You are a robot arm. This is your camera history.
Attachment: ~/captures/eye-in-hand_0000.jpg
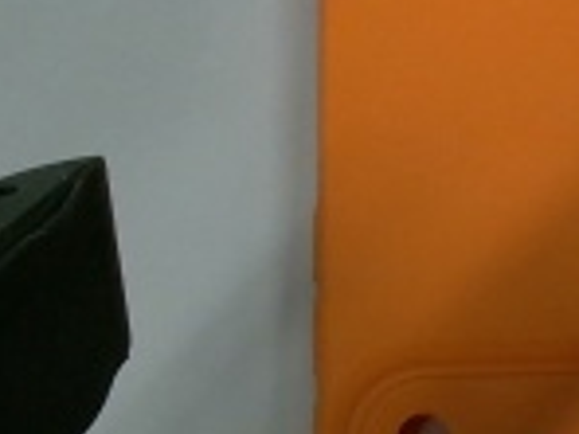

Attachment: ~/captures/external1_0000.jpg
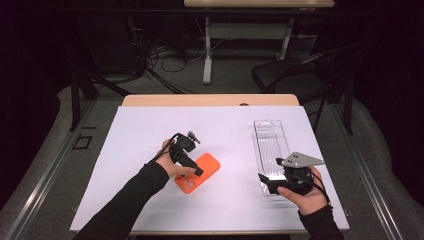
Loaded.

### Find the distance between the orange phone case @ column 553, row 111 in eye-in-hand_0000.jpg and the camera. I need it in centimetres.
12.4 cm

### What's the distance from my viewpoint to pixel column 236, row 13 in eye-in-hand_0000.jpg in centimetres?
13.9 cm

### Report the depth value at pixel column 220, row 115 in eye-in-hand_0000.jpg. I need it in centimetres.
14.0 cm

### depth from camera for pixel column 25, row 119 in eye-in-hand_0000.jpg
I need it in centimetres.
14.2 cm

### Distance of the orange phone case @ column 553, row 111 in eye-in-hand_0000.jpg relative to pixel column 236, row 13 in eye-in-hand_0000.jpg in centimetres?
5.3 cm

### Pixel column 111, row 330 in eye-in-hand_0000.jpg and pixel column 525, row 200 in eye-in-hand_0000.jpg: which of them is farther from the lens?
pixel column 525, row 200 in eye-in-hand_0000.jpg

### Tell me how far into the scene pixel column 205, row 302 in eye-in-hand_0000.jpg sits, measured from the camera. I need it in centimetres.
14.1 cm

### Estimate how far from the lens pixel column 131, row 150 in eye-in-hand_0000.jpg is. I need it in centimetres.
14.1 cm

